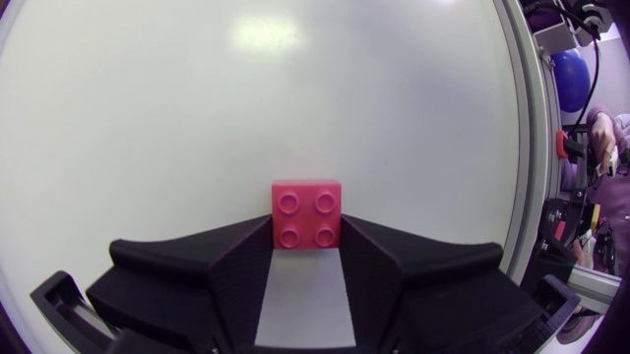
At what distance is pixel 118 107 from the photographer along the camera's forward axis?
0.100m

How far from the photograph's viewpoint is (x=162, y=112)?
0.105 metres

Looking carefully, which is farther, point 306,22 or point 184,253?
point 306,22

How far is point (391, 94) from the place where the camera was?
0.410 ft

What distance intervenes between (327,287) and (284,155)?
8.4 cm

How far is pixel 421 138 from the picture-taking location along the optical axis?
128mm

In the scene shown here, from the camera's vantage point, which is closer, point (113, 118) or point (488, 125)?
point (113, 118)

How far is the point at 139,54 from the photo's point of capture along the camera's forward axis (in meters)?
0.101

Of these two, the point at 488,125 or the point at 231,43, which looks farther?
the point at 488,125

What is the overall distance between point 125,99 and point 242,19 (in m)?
0.087

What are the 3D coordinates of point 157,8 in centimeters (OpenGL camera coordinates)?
(-10.1, 10.4, -10.1)

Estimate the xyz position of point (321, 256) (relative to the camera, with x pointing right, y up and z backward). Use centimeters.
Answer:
(1.0, -5.5, -12.0)

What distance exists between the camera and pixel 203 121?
10.9cm

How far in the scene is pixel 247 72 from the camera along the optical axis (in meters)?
0.112

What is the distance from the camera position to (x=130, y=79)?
101 mm

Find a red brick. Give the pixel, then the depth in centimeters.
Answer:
(307,213), 9.8 centimeters

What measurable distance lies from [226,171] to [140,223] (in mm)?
67

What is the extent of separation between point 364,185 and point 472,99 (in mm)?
119
